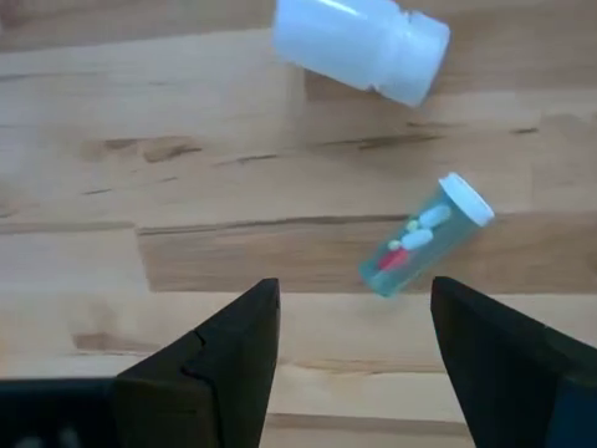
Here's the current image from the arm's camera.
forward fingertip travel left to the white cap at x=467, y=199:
2.6 in.
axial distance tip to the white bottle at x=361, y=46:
2.5 in.
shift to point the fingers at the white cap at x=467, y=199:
Right 1.9 in, then up 0.2 in.
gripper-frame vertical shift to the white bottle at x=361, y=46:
Up 2.6 in.
